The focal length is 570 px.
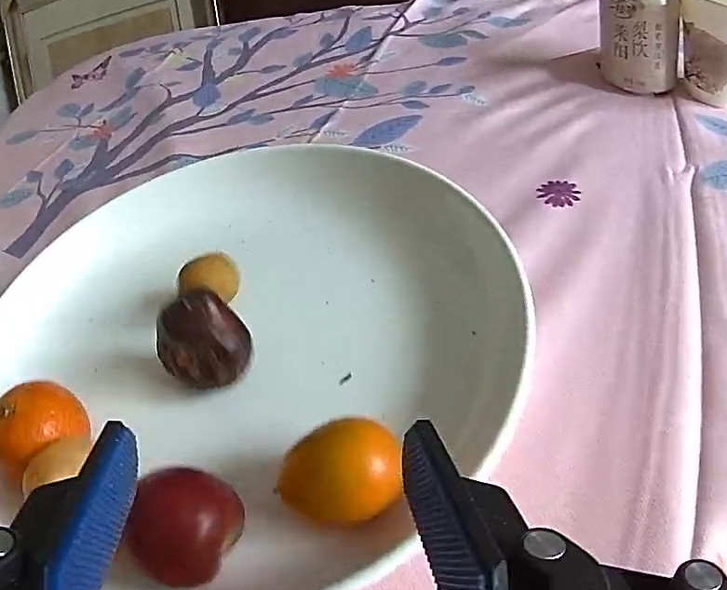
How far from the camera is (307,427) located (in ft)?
0.716

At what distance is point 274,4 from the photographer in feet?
3.766

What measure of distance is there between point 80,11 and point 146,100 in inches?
37.75

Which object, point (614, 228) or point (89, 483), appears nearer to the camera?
point (89, 483)

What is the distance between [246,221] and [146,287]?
0.065m

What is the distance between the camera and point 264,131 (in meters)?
0.424

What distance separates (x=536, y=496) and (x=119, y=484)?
0.479ft

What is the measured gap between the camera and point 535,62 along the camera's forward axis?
439mm

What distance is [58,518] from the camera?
0.254 ft

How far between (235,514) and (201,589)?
2.9cm

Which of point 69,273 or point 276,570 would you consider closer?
point 276,570

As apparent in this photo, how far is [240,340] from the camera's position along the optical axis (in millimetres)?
237

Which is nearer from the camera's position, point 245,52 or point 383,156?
point 383,156

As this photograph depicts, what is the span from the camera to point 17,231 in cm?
37.5

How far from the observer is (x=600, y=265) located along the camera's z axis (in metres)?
0.265

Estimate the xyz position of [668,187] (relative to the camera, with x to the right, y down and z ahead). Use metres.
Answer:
(0.181, -0.061, 0.299)

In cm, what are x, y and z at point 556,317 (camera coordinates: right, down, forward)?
(8.7, 1.0, 24.8)

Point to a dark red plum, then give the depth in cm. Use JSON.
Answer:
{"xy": [187, 525], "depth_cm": 15.6}
